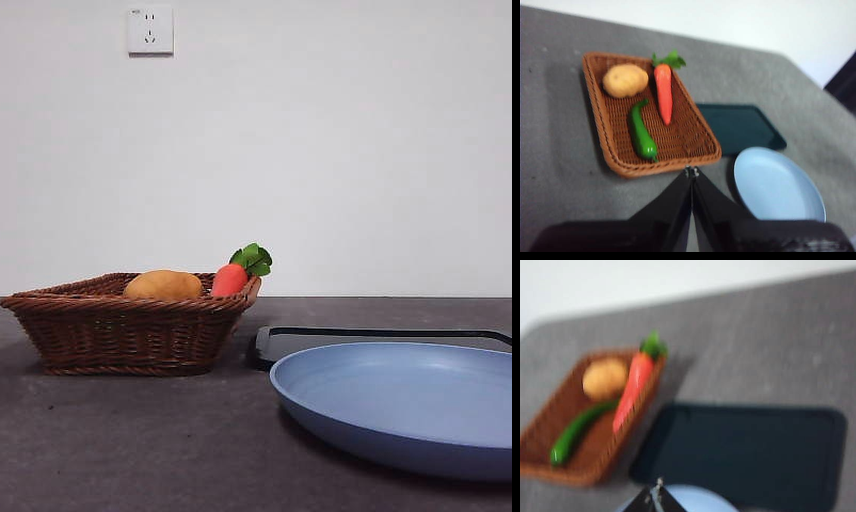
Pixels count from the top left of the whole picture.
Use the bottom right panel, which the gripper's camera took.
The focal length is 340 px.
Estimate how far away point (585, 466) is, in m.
0.53
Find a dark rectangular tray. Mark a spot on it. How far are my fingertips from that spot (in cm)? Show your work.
Where the fingertips would meet: pixel (656, 511), depth ≈ 12.3 cm
Dark rectangular tray: pixel (742, 454), depth ≈ 44.9 cm
Ahead = object depth - fingertip depth = 44.9 - 12.3 = 32.6 cm
Right of the fingertips ≈ 11.5 cm
Down from the fingertips ≈ 0.3 cm
Distance = √(ahead² + right² + down²) = √(32.6² + 11.5² + 0.3²) = 34.6 cm
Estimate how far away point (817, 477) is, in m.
0.39
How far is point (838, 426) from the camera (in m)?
0.42
